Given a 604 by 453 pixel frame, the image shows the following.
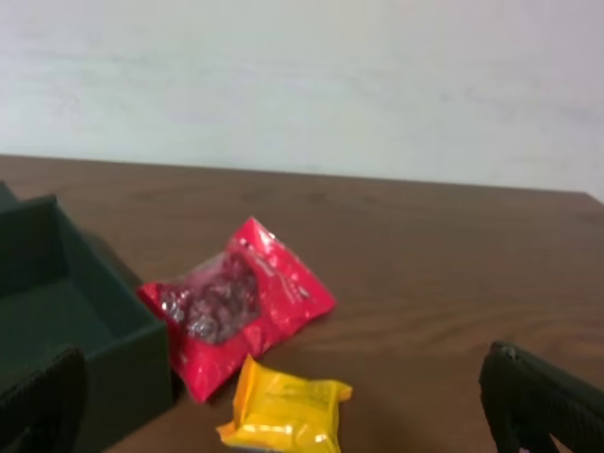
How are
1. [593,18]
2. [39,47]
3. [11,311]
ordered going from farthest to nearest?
[593,18], [39,47], [11,311]

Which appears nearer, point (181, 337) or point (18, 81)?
point (181, 337)

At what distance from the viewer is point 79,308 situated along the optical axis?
330 millimetres

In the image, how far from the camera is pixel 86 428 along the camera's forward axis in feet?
0.71

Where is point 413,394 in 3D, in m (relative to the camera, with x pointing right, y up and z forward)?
(0.081, -0.123, 0.302)

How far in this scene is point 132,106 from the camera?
0.55m

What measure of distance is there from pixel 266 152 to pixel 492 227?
1.077 ft

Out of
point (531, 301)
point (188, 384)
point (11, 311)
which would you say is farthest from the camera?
point (531, 301)

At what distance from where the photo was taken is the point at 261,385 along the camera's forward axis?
0.862 ft

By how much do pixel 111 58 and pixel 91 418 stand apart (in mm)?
466

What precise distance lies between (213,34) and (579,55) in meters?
0.50

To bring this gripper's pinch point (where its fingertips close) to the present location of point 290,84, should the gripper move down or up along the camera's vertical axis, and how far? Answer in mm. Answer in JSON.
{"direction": "up", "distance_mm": 229}

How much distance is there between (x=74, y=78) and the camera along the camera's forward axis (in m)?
0.53

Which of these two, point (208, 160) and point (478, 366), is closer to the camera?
point (478, 366)

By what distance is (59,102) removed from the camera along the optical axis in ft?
1.78

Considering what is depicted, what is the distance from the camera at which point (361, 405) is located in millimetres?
287

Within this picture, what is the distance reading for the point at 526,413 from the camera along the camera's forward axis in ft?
0.26

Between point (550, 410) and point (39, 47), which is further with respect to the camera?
point (39, 47)

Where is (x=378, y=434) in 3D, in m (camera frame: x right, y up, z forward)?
(0.050, -0.137, 0.270)

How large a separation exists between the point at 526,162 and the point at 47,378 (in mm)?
712

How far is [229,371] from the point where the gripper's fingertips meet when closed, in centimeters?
19.6

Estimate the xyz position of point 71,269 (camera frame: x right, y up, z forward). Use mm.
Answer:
(-207, -39, 354)

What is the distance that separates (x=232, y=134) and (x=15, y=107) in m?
0.30

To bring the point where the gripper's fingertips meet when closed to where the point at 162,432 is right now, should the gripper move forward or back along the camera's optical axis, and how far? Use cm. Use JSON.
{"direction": "forward", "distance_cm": 15.7}

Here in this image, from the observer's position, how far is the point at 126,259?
0.39 m

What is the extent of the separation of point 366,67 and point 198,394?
1.528 ft

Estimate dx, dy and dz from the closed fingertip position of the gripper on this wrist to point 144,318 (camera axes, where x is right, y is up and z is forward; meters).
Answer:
(-0.088, -0.020, 0.142)
